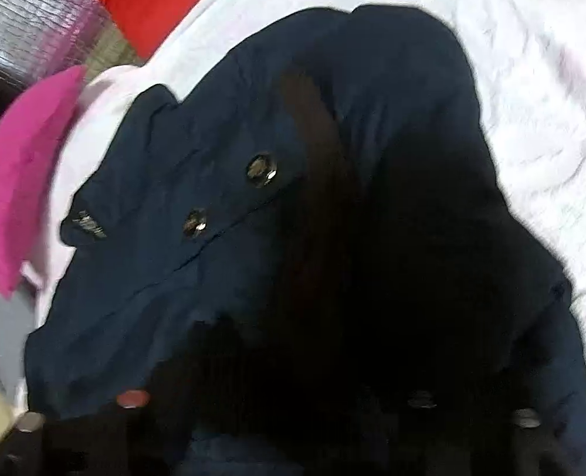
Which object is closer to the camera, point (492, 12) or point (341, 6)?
point (492, 12)

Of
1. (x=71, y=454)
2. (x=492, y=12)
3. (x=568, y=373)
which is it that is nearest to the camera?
(x=71, y=454)

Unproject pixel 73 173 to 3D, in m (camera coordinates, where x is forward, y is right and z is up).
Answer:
(0.475, -0.336, 0.100)

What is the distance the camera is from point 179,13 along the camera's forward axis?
49.2 cm

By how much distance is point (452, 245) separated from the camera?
0.107 metres

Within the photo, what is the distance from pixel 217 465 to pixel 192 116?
7.58 inches

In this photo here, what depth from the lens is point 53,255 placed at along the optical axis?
0.539 meters

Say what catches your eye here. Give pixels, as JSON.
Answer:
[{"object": "jacket", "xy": [207, 234]}]

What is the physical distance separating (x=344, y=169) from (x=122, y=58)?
89.8cm

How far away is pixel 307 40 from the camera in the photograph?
17.2 centimetres

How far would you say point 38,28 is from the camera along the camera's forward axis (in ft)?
1.984

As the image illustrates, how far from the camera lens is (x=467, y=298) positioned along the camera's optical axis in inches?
3.95

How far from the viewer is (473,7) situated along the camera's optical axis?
0.154 meters

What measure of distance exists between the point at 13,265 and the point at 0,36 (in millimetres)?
628

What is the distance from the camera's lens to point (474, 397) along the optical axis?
7.8 cm

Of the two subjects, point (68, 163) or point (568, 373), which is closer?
point (568, 373)

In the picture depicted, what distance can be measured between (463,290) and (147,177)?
219 mm

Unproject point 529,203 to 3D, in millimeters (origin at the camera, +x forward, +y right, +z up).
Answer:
(120, 94, 13)
